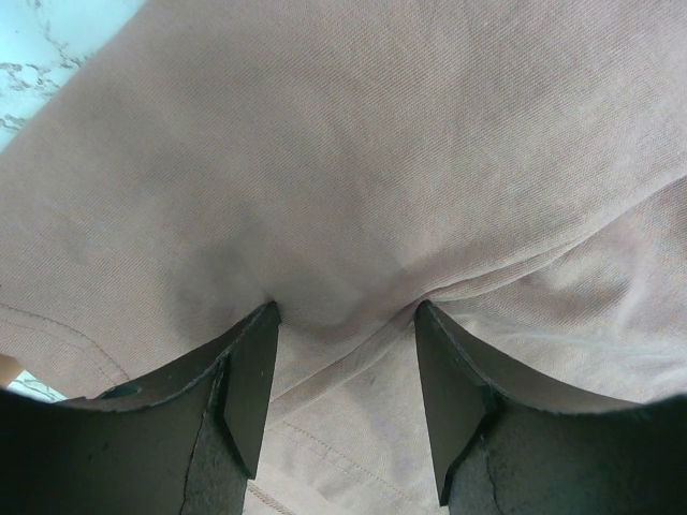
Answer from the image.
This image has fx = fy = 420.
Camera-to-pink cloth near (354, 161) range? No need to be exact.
Approximately 5 inches.
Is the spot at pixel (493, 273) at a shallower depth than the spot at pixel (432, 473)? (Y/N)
Y.
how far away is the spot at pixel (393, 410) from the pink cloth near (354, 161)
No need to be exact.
Approximately 4 inches.
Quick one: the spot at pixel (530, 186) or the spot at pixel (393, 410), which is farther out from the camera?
The spot at pixel (393, 410).
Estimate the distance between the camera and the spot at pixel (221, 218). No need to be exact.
Approximately 5 inches.
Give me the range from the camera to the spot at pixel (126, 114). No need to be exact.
Approximately 5 inches.
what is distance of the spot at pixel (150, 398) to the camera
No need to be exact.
Approximately 3 inches.
